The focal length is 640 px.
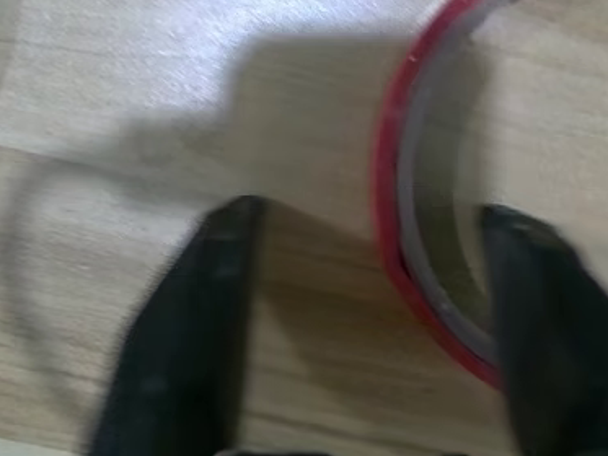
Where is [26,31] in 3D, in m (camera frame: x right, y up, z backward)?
(-0.052, 0.037, -0.119)

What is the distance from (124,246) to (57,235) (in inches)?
0.51

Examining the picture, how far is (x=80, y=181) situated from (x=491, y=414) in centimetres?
9.3

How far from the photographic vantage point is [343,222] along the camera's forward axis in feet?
0.41

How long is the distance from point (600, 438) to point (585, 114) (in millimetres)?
68

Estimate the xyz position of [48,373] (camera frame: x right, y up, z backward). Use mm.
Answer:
(-50, -29, -129)

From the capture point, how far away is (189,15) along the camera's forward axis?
119 mm

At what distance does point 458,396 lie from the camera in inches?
5.12

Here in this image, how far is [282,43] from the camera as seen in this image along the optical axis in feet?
0.39

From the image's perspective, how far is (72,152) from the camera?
12.3cm

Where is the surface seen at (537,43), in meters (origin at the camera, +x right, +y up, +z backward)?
(0.045, 0.036, -0.121)

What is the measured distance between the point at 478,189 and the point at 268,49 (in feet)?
0.16

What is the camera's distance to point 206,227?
4.27 inches

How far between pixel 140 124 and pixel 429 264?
0.06m

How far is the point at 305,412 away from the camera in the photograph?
0.13 metres

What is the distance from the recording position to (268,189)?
12.4 centimetres

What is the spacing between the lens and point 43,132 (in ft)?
0.40

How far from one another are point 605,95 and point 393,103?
0.139 ft
